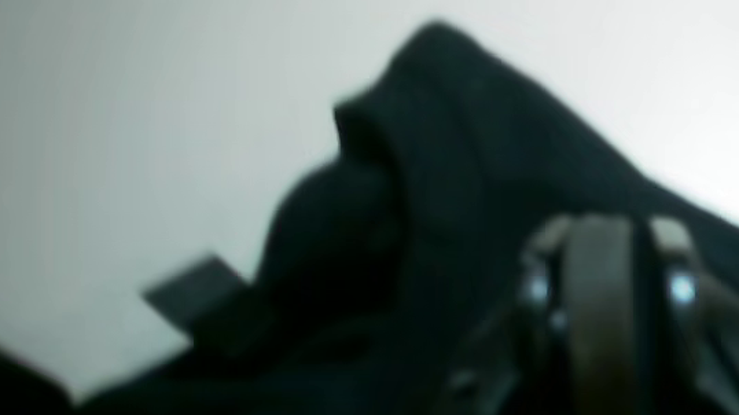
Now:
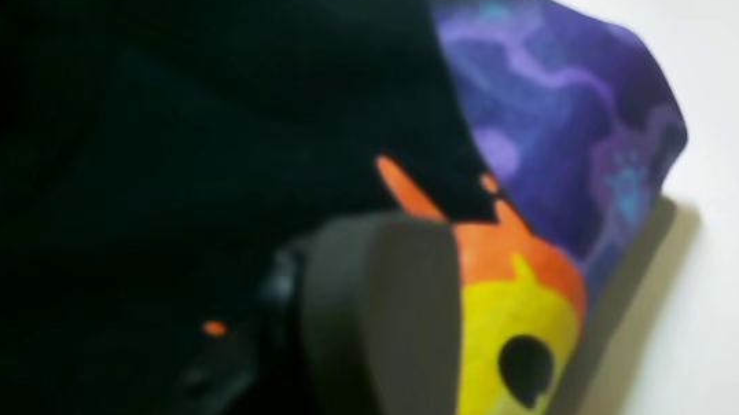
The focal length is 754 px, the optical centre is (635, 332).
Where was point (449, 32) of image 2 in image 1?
out of view
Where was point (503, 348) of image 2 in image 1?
out of view
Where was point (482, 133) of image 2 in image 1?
out of view
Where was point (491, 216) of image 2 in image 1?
out of view
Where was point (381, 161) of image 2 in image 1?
out of view
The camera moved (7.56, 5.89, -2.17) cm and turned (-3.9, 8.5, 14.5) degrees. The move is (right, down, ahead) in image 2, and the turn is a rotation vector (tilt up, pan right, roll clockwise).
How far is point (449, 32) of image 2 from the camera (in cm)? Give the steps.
Same point in image 1: out of view, so can't triangulate
Estimated depth ≈ 16.5 cm
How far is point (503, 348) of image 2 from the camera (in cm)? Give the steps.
Same point in image 1: out of view, so can't triangulate
Estimated depth ≈ 15.2 cm
